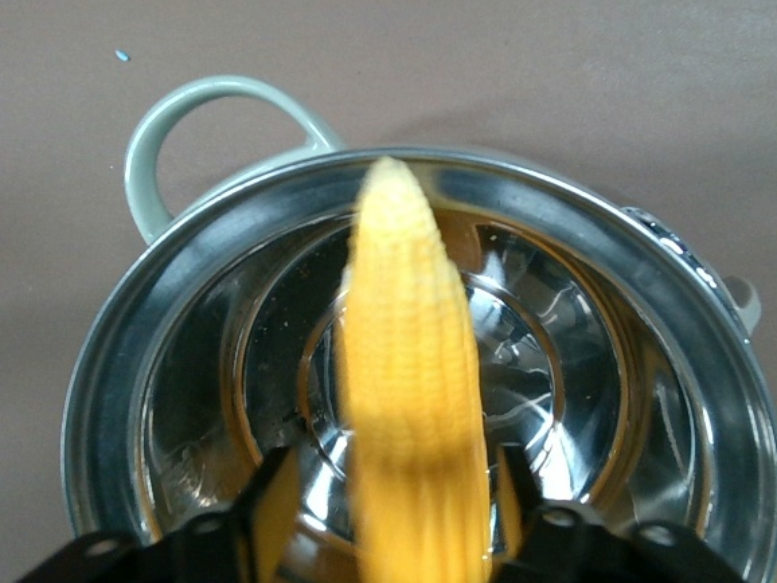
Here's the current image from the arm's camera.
sideways offset the corn vs gripper 0.4cm right to line up with the corn.
How far does the corn lie from the point of view of this shot? Roughly 16.8cm from the viewpoint.
